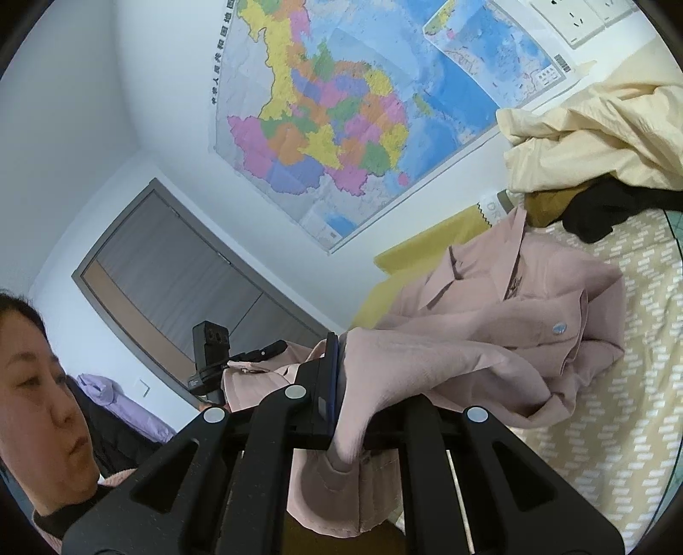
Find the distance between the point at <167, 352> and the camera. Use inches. Approximately 51.4 in
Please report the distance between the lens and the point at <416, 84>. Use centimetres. Approximately 34.4 cm
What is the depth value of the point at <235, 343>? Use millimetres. Approximately 1489 mm
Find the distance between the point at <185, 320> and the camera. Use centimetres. Approximately 138.4 cm
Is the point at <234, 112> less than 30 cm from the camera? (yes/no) No
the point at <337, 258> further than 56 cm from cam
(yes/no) Yes
